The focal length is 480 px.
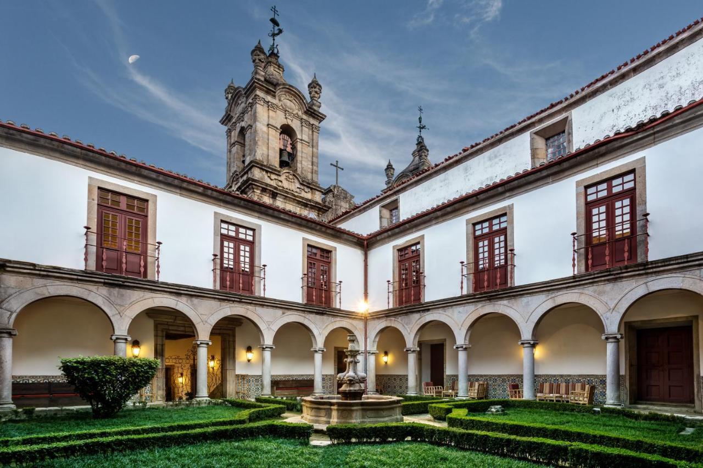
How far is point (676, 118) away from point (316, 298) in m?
11.4

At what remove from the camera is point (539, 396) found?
13.0m

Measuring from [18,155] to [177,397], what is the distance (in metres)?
10.3

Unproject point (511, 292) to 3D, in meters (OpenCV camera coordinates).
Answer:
(4.39, 1.62, 13.18)

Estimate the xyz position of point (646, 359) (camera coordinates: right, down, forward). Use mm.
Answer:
(7530, 3214, 12250)

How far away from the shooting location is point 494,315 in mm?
15508

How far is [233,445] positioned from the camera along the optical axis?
24.7ft

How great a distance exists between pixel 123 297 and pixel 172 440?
5.14m

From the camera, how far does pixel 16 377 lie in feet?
36.2

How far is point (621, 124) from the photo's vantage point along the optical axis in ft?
44.2

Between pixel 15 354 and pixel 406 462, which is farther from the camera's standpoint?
pixel 15 354

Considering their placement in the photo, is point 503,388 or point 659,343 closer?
point 659,343

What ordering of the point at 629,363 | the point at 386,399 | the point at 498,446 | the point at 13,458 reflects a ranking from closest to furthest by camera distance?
the point at 13,458 → the point at 498,446 → the point at 386,399 → the point at 629,363

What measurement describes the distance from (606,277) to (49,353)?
13338 millimetres

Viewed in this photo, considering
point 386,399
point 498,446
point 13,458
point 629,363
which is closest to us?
point 13,458

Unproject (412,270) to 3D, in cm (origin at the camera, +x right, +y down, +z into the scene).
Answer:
(212, 129, 1677)

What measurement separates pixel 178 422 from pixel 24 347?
5.12 m

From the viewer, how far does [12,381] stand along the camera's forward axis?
35.7 feet

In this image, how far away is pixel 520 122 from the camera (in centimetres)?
1591

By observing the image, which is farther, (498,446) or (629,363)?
(629,363)

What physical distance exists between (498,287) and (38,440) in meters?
11.1

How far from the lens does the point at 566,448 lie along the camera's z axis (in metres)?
6.54

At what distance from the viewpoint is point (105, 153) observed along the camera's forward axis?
1173 cm
